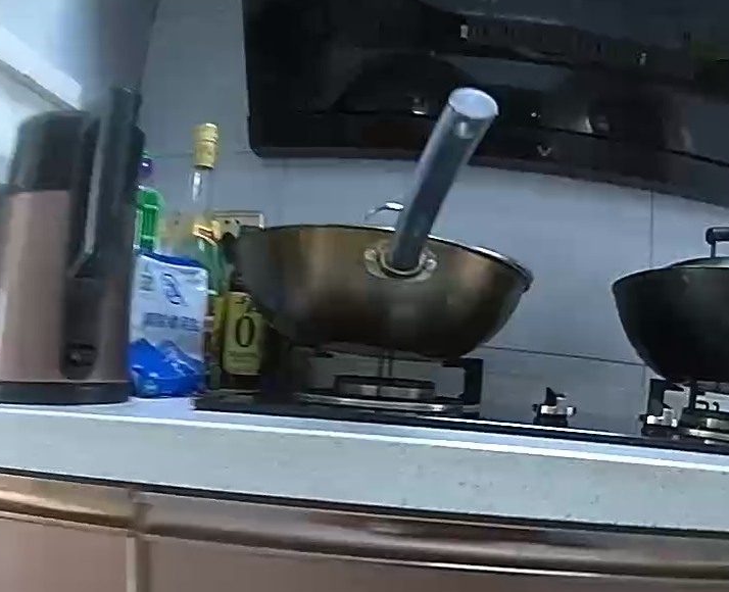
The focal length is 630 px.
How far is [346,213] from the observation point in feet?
3.303

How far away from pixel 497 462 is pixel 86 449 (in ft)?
0.920

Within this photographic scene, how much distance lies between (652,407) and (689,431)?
0.054 m

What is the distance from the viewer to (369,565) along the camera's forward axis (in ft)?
1.247

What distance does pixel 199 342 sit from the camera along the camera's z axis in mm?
711

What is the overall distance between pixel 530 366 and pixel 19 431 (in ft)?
2.469

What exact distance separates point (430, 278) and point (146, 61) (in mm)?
807

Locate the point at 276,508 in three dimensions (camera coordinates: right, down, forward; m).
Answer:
(-0.058, 0.137, 0.388)

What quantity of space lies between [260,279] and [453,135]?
313 millimetres

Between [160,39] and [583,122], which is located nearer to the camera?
[583,122]

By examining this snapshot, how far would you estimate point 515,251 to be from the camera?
0.976 m

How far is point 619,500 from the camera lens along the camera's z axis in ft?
1.193

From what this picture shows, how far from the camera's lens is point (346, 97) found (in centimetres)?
93.2

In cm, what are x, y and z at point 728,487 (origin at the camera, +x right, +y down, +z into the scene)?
(24.7, 11.5, 35.7)

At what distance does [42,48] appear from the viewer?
0.737 metres

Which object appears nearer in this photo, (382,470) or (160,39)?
(382,470)

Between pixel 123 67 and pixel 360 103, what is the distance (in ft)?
1.374

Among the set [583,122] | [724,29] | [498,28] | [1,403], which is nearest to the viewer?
[1,403]

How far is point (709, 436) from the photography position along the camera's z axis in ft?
2.004

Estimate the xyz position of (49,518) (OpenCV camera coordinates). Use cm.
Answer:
(-23.8, 15.2, 40.4)

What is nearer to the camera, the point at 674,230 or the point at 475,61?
the point at 475,61

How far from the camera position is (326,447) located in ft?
1.261

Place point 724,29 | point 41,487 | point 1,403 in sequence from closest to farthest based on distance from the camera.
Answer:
1. point 41,487
2. point 1,403
3. point 724,29
